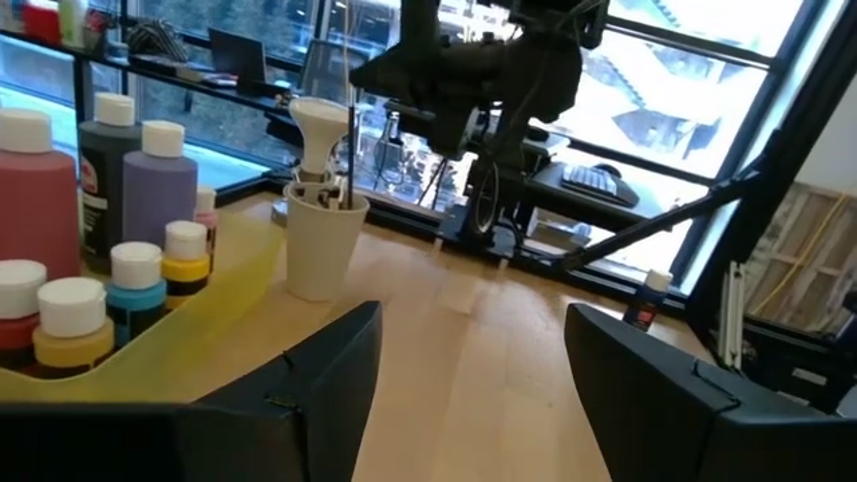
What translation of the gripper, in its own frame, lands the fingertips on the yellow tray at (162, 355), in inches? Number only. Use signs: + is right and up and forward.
(-7.4, -4.3, 5.6)
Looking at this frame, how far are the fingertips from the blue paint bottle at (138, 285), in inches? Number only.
10.0
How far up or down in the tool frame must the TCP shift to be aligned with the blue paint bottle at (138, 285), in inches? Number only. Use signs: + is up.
-2.4
